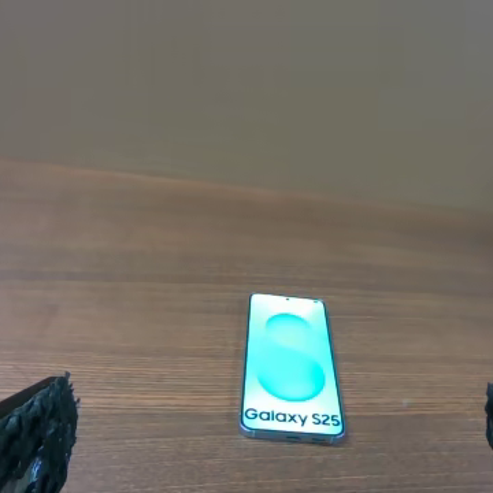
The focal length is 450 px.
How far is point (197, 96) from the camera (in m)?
0.543
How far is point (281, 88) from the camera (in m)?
0.553
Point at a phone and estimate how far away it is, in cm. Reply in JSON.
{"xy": [292, 401], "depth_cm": 30.8}
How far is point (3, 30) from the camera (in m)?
0.477
